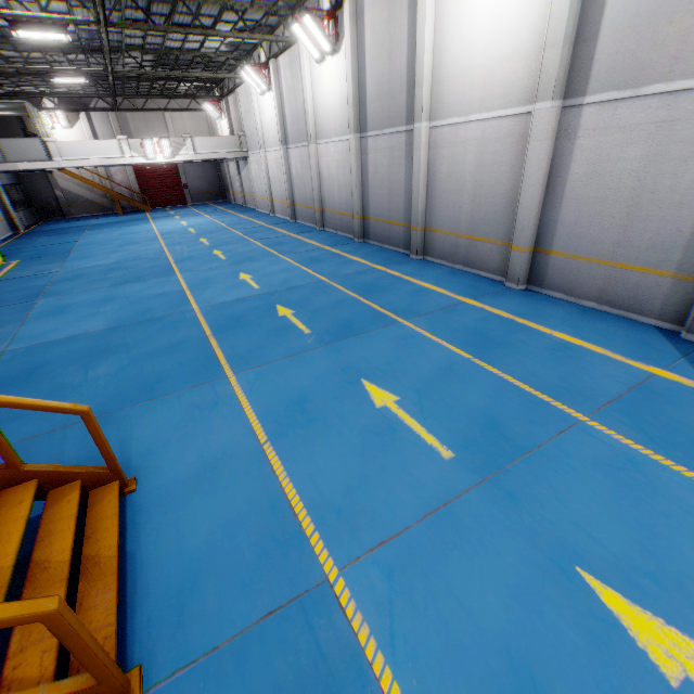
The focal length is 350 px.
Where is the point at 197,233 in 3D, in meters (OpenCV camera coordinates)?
(-8.55, -6.50, 19.91)

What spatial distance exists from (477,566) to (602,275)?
23.4 ft

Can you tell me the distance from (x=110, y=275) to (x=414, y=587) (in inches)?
565

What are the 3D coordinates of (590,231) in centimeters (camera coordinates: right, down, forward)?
(527, -250, 752)

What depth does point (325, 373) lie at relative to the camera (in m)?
6.15

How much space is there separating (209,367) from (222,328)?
5.85 feet

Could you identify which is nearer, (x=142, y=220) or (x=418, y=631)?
(x=418, y=631)

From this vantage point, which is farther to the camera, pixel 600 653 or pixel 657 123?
pixel 657 123

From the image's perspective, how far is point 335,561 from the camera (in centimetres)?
328

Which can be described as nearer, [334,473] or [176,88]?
[334,473]

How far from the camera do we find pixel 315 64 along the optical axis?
14938mm

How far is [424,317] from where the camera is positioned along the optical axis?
8.01m

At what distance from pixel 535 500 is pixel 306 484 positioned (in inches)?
99.0

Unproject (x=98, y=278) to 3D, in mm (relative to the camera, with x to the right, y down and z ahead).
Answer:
(-9083, -2513, 12664)

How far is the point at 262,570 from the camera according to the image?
3234mm

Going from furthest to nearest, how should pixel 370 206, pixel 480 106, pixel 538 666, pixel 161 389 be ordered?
pixel 370 206
pixel 480 106
pixel 161 389
pixel 538 666

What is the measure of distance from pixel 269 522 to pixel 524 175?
8.96 metres

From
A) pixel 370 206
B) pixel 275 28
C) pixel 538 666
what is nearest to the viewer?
pixel 538 666

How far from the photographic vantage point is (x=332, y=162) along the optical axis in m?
16.0

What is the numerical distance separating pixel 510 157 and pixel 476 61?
2.57 meters

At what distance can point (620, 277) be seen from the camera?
7262mm

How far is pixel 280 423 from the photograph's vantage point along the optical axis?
505 centimetres

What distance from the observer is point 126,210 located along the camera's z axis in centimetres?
3350
